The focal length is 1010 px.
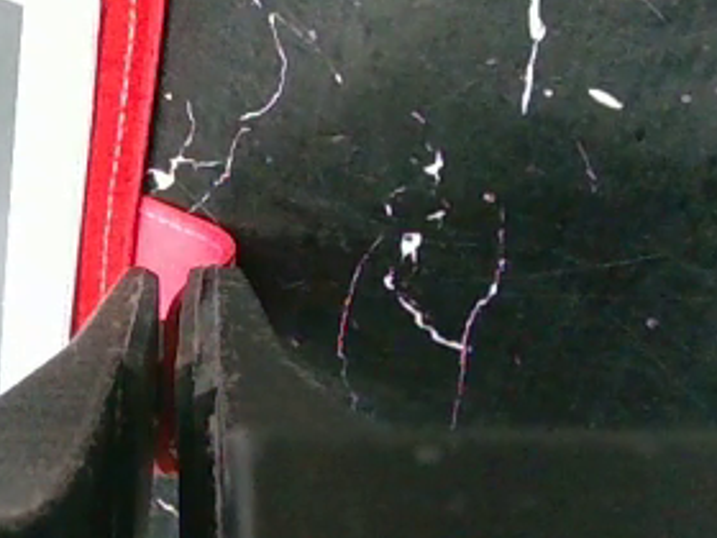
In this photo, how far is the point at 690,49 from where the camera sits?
0.125 metres

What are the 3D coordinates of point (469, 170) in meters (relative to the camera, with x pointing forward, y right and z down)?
(0.143, 0.015, -0.014)

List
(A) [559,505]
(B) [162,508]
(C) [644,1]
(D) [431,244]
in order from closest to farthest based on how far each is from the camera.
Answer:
(A) [559,505] < (C) [644,1] < (D) [431,244] < (B) [162,508]

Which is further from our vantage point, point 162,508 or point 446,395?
point 162,508

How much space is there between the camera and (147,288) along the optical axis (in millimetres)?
131

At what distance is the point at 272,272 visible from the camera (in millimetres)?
165

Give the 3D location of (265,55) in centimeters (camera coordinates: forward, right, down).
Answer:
(14.9, -1.4, -3.2)

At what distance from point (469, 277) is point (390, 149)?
0.022 meters

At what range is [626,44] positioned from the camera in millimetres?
128

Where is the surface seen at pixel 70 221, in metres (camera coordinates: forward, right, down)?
(0.172, -0.050, -0.008)

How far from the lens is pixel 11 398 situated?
90mm

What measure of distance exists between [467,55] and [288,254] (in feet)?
0.148

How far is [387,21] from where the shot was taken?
13.9 centimetres

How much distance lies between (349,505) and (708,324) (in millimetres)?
112

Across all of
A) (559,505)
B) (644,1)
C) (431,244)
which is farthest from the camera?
(431,244)

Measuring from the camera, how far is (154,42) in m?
0.155

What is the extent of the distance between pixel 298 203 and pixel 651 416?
2.31 inches

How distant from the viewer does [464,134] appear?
141 mm

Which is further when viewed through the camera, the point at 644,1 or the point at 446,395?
the point at 446,395

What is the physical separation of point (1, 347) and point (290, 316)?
0.064 meters

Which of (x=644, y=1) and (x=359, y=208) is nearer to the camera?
(x=644, y=1)

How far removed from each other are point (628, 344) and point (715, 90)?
3.7cm

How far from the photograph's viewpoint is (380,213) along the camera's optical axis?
0.499 feet
